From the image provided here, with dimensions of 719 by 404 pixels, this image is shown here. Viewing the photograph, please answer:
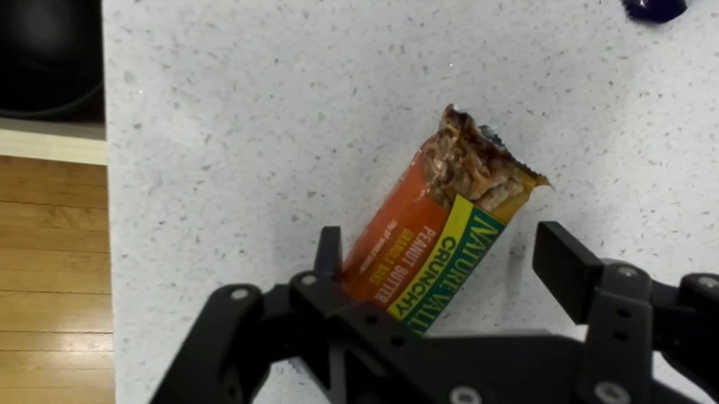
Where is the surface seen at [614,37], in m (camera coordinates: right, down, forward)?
(0.101, -0.065, 0.166)

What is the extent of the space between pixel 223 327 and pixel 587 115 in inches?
6.46

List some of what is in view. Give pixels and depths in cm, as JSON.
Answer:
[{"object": "orange bar", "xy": [429, 224], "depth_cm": 15.0}]

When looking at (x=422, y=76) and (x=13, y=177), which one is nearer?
(x=422, y=76)

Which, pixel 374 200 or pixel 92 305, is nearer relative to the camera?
pixel 374 200

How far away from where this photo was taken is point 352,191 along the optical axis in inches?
6.59

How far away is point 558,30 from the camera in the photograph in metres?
0.16

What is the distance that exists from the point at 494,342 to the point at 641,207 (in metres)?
0.15

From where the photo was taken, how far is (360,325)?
0.09m

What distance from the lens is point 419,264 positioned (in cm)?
15.4

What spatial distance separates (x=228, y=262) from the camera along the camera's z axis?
168 millimetres

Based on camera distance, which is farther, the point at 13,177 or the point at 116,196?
the point at 13,177

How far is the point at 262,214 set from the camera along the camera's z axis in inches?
6.45

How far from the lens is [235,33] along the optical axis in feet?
0.47

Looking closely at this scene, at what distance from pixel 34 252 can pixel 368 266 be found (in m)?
1.17

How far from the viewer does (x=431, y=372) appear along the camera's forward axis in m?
0.07

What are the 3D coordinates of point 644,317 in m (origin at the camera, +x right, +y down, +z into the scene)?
(0.061, 0.026, 0.090)

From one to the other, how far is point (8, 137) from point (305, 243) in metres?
0.16
